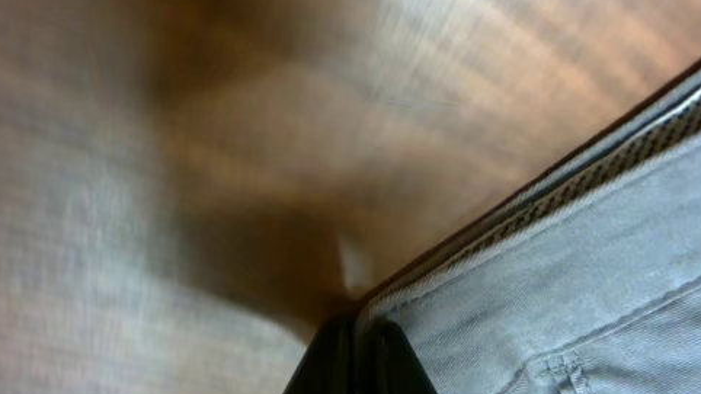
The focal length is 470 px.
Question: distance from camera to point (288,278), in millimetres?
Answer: 90 mm

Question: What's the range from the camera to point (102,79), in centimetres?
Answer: 6.9 cm

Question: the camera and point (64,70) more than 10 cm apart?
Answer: No

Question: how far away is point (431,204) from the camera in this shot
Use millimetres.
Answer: 85 mm

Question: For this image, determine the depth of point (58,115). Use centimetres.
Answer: 7.1 cm

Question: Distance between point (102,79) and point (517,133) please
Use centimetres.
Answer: 6.6 cm

